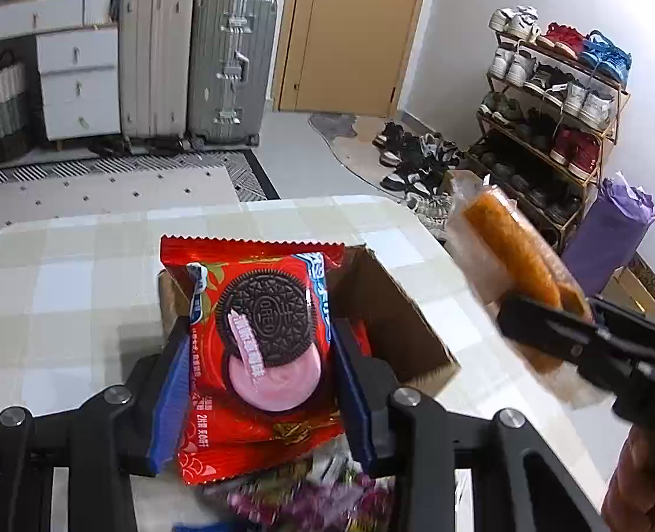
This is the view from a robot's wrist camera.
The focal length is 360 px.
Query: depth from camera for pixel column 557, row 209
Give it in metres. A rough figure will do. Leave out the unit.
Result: 1.63
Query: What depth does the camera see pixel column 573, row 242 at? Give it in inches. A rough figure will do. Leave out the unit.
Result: 60
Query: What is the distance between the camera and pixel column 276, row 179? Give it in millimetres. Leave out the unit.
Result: 1845
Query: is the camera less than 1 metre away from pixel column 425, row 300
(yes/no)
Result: yes
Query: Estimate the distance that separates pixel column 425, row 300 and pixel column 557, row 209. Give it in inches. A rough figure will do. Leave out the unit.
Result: 60
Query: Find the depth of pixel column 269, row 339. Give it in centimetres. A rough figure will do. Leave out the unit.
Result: 10
